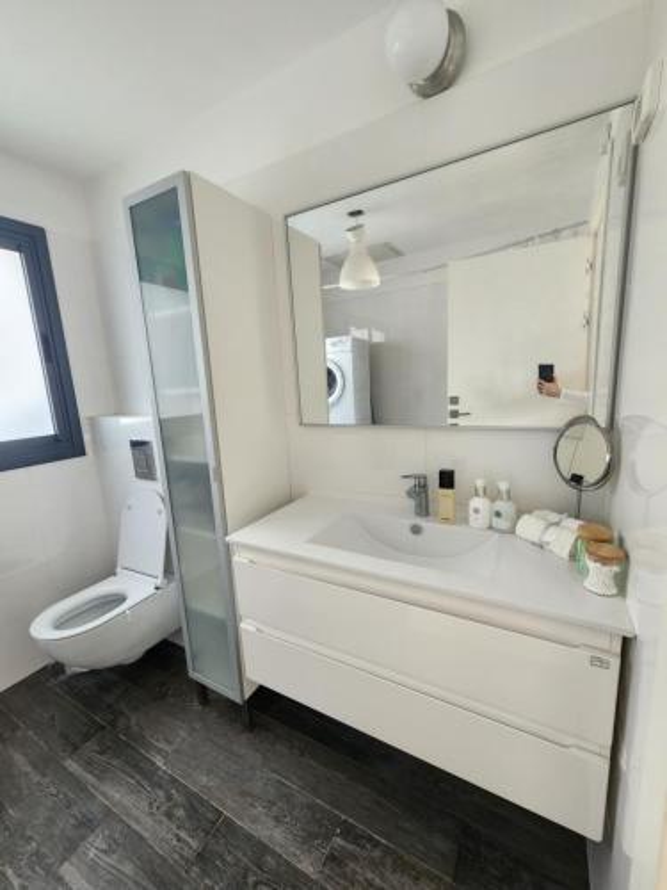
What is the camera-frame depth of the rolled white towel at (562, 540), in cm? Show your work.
Opposite edges: (567, 527), (559, 558)
Actual size parallel to the image plane: about 8.7 cm
Apparent size = sqrt((567 - 559)^2 + (558 - 527)^2) = 32 px
Focal length: about 380 px
Distance = focal length * actual size / apparent size = 380 * 8.7 / 32 = 103.3 cm
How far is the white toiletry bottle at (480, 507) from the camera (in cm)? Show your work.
Opposite edges: (480, 478), (479, 529)
Actual size parallel to the image plane: about 16.2 cm
Apparent size = sqrt((480 - 479)^2 + (529 - 478)^2) = 51 px
Distance = focal length * actual size / apparent size = 380 * 16.2 / 51 = 120.7 cm
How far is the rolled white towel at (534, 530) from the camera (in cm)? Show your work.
Opposite edges: (537, 512), (526, 541)
Actual size parallel to the image plane: about 9.2 cm
Apparent size = sqrt((537 - 526)^2 + (541 - 512)^2) = 31 px
Distance = focal length * actual size / apparent size = 380 * 9.2 / 31 = 112.8 cm
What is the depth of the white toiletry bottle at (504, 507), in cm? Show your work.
Opposite edges: (505, 480), (503, 533)
Actual size parallel to the image plane: about 16.5 cm
Apparent size = sqrt((505 - 503)^2 + (533 - 480)^2) = 53 px
Distance = focal length * actual size / apparent size = 380 * 16.5 / 53 = 118.3 cm
